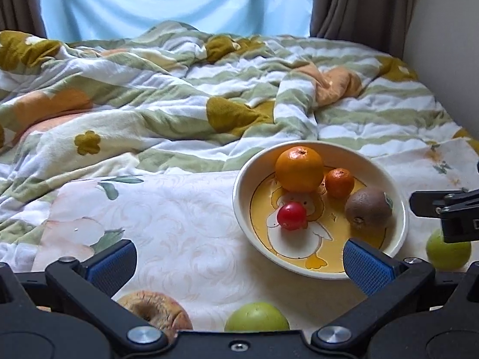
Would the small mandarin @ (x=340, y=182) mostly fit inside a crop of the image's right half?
Yes
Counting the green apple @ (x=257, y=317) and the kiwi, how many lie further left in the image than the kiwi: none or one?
One
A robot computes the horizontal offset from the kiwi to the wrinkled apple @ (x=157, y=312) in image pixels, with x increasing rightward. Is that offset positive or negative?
Negative
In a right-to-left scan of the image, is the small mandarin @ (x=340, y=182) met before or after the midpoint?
Before
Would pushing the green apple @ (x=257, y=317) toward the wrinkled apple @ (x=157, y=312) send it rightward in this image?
No
